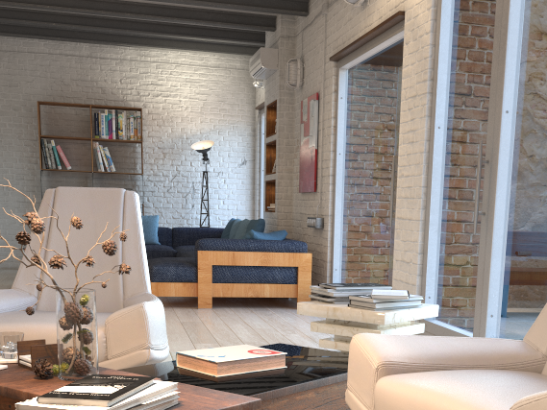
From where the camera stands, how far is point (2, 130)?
12111mm

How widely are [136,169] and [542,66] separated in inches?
341

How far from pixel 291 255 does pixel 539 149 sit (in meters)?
3.92

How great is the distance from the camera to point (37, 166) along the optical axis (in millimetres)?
12183

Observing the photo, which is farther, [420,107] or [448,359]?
[420,107]

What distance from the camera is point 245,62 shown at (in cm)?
1269

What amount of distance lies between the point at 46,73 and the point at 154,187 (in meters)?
1.97

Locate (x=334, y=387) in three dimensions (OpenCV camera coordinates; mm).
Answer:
(219, 665, 3056)

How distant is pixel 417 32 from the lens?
19.6 feet

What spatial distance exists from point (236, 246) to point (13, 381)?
5.38 m

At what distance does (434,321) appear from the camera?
5580mm

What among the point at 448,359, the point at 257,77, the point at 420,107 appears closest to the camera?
the point at 448,359

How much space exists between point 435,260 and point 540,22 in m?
1.78

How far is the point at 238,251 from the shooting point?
7947mm

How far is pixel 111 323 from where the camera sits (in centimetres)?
348

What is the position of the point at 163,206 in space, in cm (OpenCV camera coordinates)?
(-155, 6, 1247)

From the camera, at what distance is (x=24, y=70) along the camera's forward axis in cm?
1217

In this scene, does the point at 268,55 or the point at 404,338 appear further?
the point at 268,55

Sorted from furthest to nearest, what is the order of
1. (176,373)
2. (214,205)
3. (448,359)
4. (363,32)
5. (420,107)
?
(214,205)
(363,32)
(420,107)
(176,373)
(448,359)

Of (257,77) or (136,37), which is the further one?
(136,37)

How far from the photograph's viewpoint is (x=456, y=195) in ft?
17.7

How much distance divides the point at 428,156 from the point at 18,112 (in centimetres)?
781

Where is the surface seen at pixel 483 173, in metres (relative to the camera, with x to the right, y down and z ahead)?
(1.23, -0.19, 5.01)
